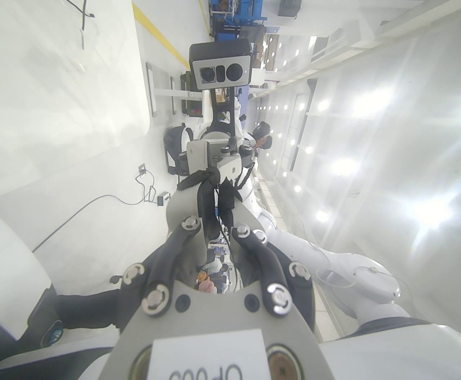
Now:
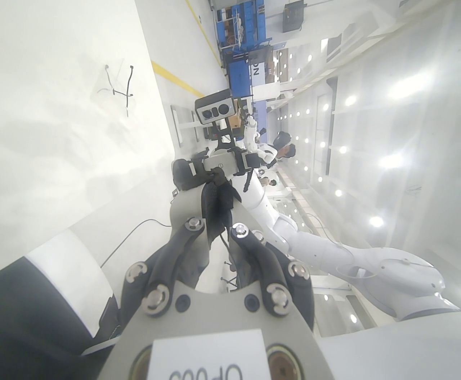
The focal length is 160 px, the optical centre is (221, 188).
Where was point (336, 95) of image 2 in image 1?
[312, 96]
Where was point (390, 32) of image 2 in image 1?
[368, 47]
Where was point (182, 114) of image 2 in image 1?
[159, 78]
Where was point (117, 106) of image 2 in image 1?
[67, 24]
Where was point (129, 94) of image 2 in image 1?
[88, 13]
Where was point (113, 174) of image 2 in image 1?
[54, 135]
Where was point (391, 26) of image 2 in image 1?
[370, 42]
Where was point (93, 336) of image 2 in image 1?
[16, 338]
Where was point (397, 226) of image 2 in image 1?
[336, 222]
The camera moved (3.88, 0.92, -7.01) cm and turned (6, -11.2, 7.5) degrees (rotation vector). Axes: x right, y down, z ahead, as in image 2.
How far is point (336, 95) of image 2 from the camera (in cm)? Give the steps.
In image 1: (312, 96)
Lens distortion: small
Corrected for the turn = (312, 96) rotated by (-6, 11.2, -7.5) degrees = (338, 93)
Shift in x = 338 - 336 = 2 px, too small to triangulate
Depth: about 540.8 cm
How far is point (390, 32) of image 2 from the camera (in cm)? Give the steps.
In image 1: (368, 47)
Lens distortion: small
Corrected for the turn = (368, 47) rotated by (-6, 11.2, -7.5) degrees = (395, 28)
Shift in x = 395 - 390 = 5 px, too small to triangulate
Depth: about 380.2 cm
